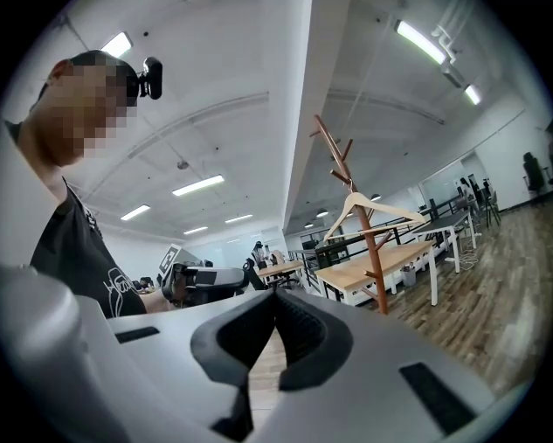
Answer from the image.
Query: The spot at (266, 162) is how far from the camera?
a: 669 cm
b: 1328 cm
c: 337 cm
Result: c
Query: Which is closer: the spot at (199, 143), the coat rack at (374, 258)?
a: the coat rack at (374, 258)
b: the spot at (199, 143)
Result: a
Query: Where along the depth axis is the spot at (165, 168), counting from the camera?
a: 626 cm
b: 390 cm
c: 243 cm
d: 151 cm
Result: c
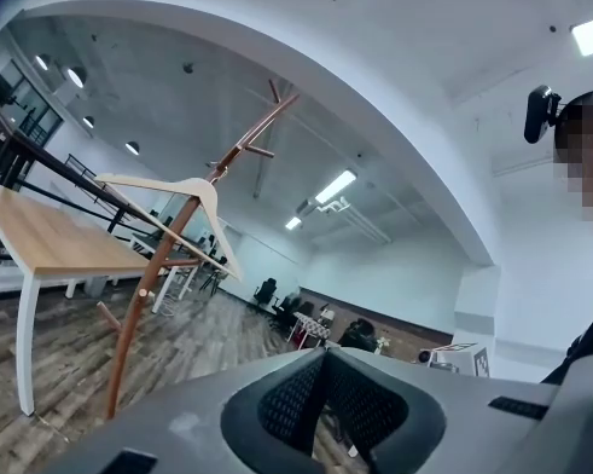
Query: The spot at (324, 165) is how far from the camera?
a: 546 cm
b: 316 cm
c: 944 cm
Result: b
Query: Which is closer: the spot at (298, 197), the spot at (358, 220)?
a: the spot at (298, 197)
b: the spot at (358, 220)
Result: b
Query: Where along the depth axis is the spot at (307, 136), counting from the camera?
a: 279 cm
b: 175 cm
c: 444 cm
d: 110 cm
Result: a
